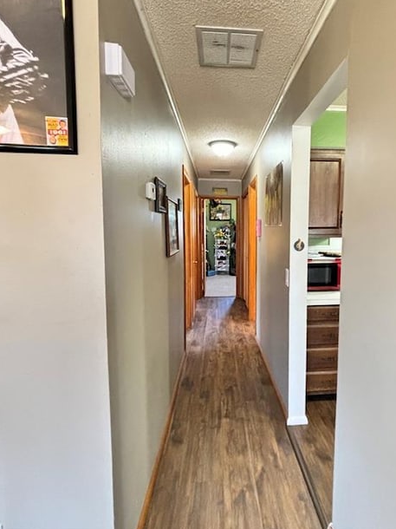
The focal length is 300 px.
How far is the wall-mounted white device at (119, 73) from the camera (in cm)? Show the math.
Opposite edges: (104, 42), (132, 98)
True size ≈ 21.3 cm
Size in the image = √((132 − 104)² + (98 − 42)²) = 63 px
Distance = focal length × true size / size in the image = 300 × 21.3 / 63 = 101.4 cm
